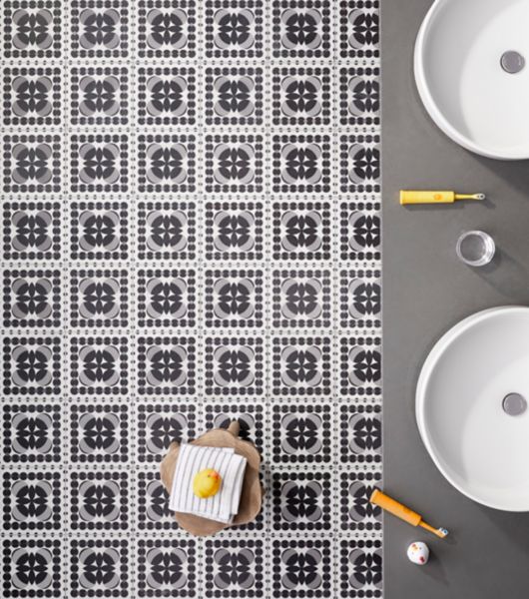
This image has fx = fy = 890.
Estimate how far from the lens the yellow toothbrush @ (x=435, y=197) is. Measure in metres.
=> ~1.89 m
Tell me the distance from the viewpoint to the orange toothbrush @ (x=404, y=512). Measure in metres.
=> ~1.88 m
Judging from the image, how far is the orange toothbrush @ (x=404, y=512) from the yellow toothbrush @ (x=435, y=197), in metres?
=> ~0.67 m
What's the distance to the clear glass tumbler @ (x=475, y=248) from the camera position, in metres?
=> ~1.91 m
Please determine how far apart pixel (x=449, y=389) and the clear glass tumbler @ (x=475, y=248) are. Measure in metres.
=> ~0.31 m
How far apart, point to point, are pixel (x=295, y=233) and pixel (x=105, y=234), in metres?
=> ~0.45 m
